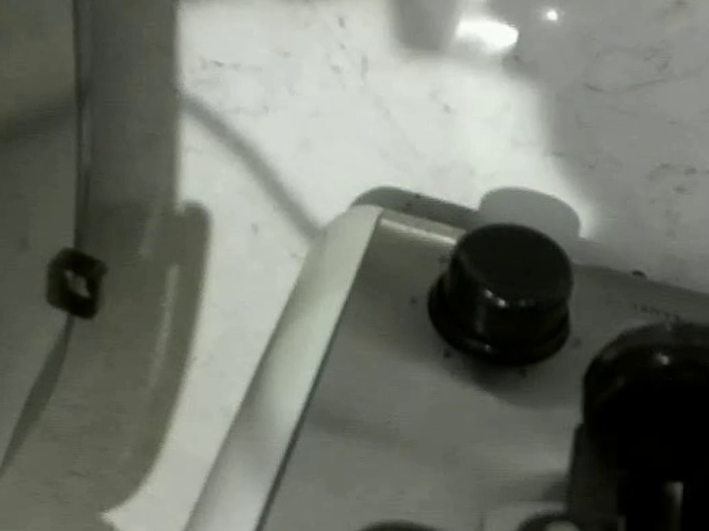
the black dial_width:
2.8cm.
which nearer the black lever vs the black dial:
The black lever.
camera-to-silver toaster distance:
18.5cm.
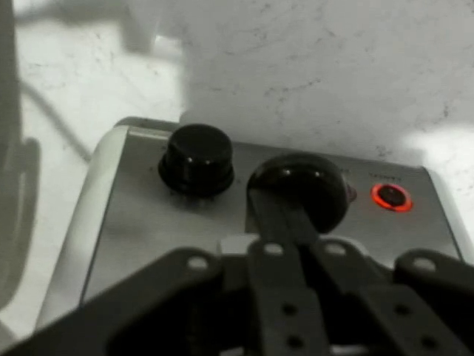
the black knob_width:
2.8cm.
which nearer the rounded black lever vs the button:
The rounded black lever.
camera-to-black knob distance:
20.0cm.
